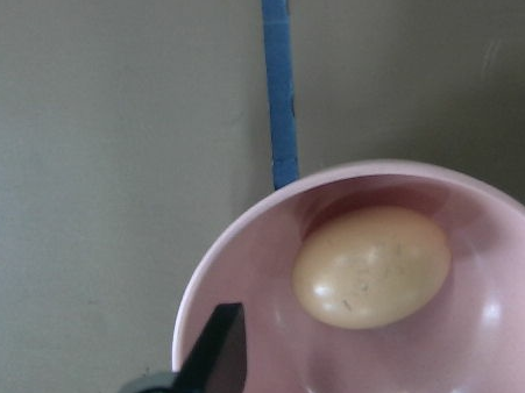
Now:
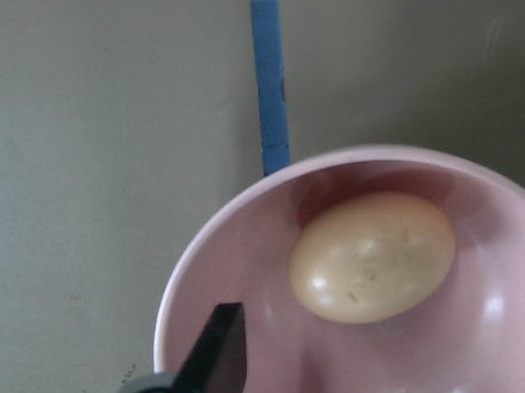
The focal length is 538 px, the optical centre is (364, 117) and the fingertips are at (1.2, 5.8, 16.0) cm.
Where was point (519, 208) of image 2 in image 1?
[514, 220]
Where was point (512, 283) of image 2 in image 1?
[509, 290]
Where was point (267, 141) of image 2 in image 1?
[277, 155]
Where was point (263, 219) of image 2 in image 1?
[272, 231]
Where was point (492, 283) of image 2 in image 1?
[490, 290]
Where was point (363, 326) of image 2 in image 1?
[366, 331]
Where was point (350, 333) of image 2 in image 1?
[355, 338]
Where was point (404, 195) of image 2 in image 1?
[400, 209]
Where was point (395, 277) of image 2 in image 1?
[390, 286]
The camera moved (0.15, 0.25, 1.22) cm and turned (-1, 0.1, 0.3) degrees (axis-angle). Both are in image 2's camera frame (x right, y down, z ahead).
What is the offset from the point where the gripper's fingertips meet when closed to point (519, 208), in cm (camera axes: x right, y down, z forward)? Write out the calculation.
Match in image 1: (514, 220)
Lens distortion: small
Corrected for the turn = (514, 220) rotated by (1, -0.1, -0.3) degrees = (513, 209)
Disparity in x = 513 - 519 = -6 px, too small to triangulate
Depth by eye ≈ 16.5 cm
Right of the camera = (x - centre x) · depth / focal length = (519 - 364) · 16.5 / 538 = 4.8 cm
Down from the camera = (y - centre y) · depth / focal length = (208 - 117) · 16.5 / 538 = 2.8 cm
From the fingertips = (right, down, depth) - fingertips = (4.8, 2.8, 16.5) - (1.2, 5.8, 16.0) = (3.6, -3.0, 0.5) cm
Would closing now pinch that exact spot? no
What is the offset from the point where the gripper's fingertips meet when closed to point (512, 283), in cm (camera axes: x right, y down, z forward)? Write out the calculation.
Match in image 1: (509, 290)
Lens distortion: small
Corrected for the turn = (509, 290) rotated by (1, -0.1, -0.3) degrees = (508, 279)
Disparity in x = 508 - 512 = -4 px, too small to triangulate
Depth by eye ≈ 19.3 cm
Right of the camera = (x - centre x) · depth / focal length = (512 - 364) · 19.3 / 538 = 5.3 cm
Down from the camera = (y - centre y) · depth / focal length = (283 - 117) · 19.3 / 538 = 6.0 cm
From the fingertips = (right, down, depth) - fingertips = (5.3, 6.0, 19.3) - (1.2, 5.8, 16.0) = (4.1, 0.2, 3.3) cm
Would closing now pinch that exact spot? no
